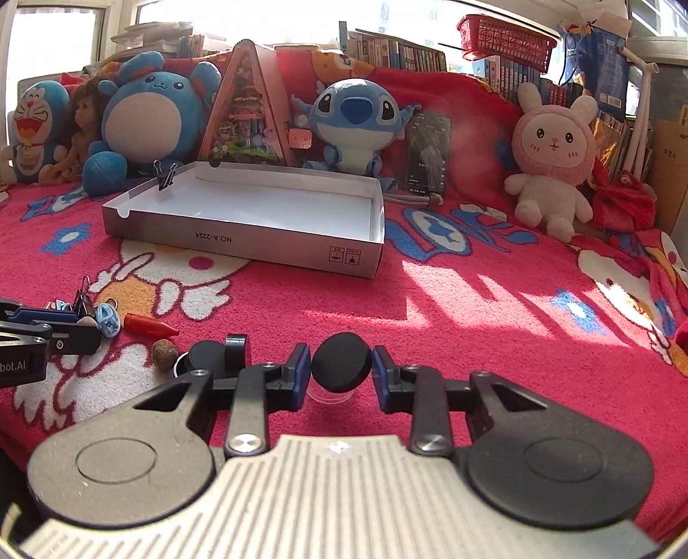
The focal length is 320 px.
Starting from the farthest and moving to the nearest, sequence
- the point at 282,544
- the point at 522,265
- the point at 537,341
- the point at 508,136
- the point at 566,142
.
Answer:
the point at 508,136
the point at 566,142
the point at 522,265
the point at 537,341
the point at 282,544

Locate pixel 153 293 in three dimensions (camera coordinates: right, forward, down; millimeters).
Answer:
(-149, 224, 15)

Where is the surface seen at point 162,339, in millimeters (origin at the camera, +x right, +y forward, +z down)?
(-107, 169, 39)

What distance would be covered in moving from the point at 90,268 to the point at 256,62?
1.254 ft

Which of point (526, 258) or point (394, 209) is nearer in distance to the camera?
point (526, 258)

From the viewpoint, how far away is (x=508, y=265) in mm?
339

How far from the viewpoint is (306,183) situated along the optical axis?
1.530 feet

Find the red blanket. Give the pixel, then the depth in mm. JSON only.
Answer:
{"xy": [473, 326], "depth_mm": 236}

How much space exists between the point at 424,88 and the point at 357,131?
7.97 inches

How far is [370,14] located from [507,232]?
649mm

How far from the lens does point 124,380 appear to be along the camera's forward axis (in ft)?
0.489

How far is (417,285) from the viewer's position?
0.282 m

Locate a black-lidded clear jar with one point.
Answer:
[341,368]

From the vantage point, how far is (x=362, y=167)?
48.9cm

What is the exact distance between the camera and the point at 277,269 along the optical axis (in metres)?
0.278

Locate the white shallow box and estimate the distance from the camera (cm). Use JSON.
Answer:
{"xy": [241, 240], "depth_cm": 27.4}

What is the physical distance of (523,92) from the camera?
492 mm

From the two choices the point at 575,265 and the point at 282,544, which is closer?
the point at 282,544

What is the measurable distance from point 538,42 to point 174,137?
2.445ft

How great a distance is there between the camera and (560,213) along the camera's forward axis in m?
0.448
